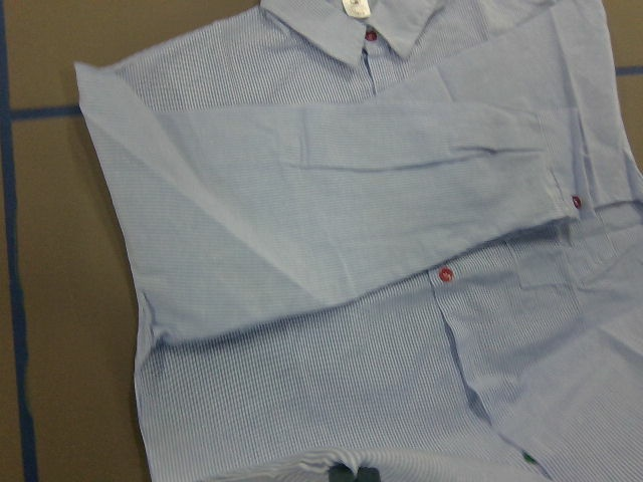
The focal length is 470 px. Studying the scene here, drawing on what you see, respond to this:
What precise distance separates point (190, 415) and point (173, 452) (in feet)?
0.086

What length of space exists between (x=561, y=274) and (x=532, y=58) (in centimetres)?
22.7

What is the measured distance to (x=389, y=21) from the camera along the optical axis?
44.6 centimetres

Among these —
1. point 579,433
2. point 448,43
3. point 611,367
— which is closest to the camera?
point 579,433

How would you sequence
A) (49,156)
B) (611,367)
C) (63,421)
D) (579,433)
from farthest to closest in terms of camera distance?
(611,367)
(579,433)
(49,156)
(63,421)

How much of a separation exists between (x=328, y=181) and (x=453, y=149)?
0.125m

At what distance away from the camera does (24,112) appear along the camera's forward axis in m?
0.361

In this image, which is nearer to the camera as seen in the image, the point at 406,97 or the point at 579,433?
the point at 579,433

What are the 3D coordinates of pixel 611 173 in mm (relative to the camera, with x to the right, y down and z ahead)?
(296, -72, 477)

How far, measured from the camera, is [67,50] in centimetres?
37.6

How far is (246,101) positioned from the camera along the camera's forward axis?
40.0 centimetres

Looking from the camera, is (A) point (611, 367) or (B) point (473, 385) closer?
(B) point (473, 385)

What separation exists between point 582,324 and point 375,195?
0.231 metres

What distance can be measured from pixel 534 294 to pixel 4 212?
452mm

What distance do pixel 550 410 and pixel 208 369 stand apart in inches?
11.30

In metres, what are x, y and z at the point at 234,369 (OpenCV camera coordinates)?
(-0.065, 0.093, 0.348)

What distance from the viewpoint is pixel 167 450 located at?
325 mm

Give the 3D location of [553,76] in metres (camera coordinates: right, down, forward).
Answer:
(0.241, -0.174, 0.487)

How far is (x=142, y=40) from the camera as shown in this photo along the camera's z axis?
1.278 ft

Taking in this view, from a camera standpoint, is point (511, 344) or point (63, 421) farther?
point (511, 344)

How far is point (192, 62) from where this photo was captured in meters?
0.398

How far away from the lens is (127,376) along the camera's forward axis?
33.4 cm

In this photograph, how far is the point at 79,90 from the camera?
361 millimetres
